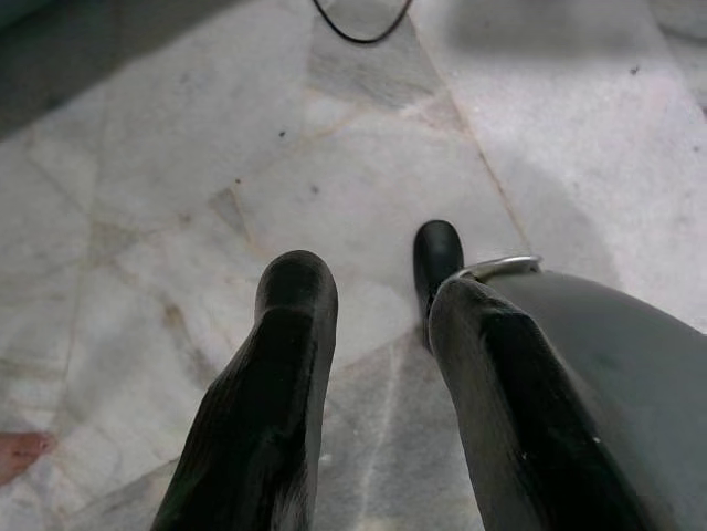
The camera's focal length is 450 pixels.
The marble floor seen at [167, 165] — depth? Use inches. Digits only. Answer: 25.0
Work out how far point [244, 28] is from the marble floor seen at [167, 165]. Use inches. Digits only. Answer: 8.7
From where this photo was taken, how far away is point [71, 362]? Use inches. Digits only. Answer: 26.1
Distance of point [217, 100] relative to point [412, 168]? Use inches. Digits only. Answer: 11.5
